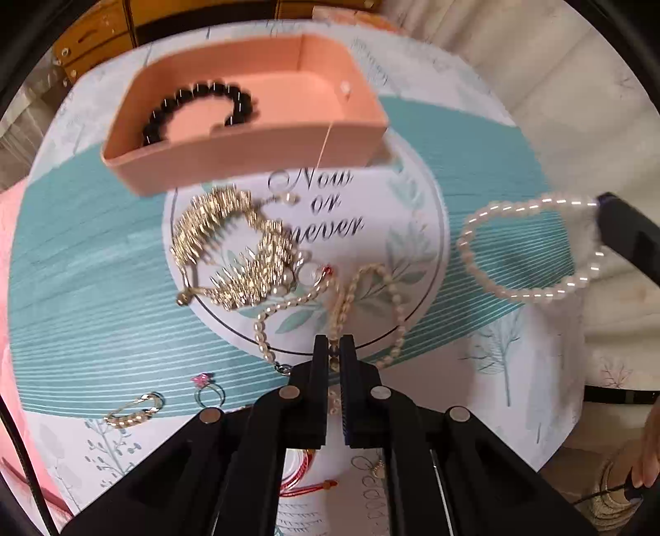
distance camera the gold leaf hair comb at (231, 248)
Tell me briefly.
14.0 centimetres, roughly.
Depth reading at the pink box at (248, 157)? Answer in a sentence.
Its depth is about 12.7 centimetres.
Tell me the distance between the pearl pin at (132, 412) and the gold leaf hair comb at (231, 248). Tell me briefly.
Estimated: 12.7 centimetres.
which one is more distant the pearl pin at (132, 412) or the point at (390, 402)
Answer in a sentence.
The pearl pin at (132, 412) lies farther out.
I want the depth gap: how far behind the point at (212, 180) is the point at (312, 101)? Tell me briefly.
Estimated 3.5 centimetres.
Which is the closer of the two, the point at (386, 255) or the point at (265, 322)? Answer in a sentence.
The point at (265, 322) is nearer.
